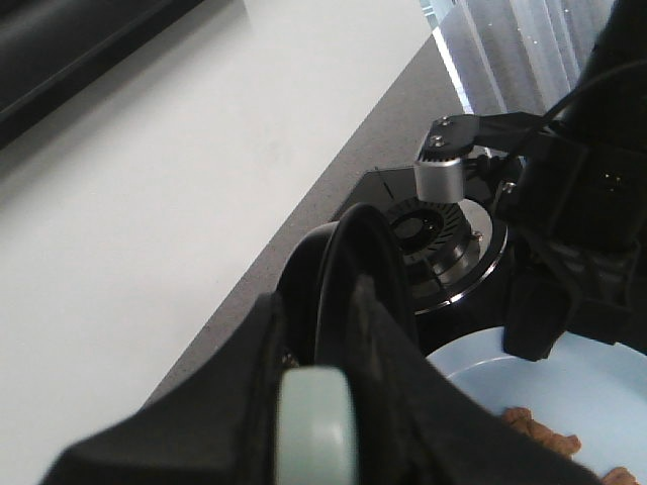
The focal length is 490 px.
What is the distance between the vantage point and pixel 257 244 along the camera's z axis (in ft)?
2.321

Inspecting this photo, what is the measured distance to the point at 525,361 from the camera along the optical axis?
34.4 centimetres

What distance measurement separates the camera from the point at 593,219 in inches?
9.69

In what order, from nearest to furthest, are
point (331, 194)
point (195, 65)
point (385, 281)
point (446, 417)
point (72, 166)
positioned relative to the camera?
1. point (446, 417)
2. point (385, 281)
3. point (72, 166)
4. point (195, 65)
5. point (331, 194)

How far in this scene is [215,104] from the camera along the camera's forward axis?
653 millimetres

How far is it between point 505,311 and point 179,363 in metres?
0.446

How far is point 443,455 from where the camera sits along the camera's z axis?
6.1cm

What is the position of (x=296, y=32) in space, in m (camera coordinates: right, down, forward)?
(-0.042, -0.285, 0.756)

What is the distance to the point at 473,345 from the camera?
0.328m

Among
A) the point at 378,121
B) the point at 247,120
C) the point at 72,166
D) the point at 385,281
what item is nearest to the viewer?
the point at 385,281

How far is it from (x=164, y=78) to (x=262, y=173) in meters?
0.184

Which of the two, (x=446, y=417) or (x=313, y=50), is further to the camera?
(x=313, y=50)

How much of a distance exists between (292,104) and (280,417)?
69.9 cm

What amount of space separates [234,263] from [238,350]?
598 millimetres

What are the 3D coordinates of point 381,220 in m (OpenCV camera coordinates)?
(0.032, 0.000, 0.276)

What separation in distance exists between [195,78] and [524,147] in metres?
0.481

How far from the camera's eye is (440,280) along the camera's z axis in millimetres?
472

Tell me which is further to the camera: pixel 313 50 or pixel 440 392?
pixel 313 50

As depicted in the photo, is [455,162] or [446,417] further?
[455,162]

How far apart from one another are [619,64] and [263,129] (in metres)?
0.541

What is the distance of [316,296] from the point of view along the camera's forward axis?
17.8 centimetres

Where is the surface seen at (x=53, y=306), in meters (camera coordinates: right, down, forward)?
(-0.278, 0.089, 0.512)

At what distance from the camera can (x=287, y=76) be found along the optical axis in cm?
74.4
